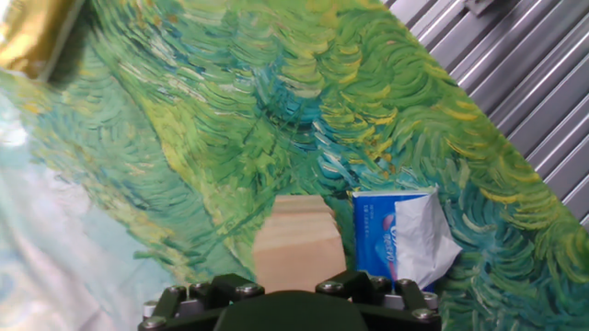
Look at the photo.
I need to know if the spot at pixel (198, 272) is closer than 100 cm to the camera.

Yes.

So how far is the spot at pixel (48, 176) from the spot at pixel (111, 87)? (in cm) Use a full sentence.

The segment joining the spot at pixel (48, 176) and the spot at pixel (111, 87) has a length of 14.6 cm.

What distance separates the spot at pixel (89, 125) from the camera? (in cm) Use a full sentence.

The depth of the spot at pixel (89, 125) is 55.4 cm.

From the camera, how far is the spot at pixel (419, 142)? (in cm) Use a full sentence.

Relative to the camera, the spot at pixel (419, 142) sits at a depth of 56.9 cm.

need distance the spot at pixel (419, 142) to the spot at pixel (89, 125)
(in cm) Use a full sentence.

The Euclidean distance from the spot at pixel (419, 142) to the spot at pixel (89, 125) measures 44.3 cm.

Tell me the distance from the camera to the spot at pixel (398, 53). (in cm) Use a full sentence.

The spot at pixel (398, 53) sits 56.4 cm from the camera.

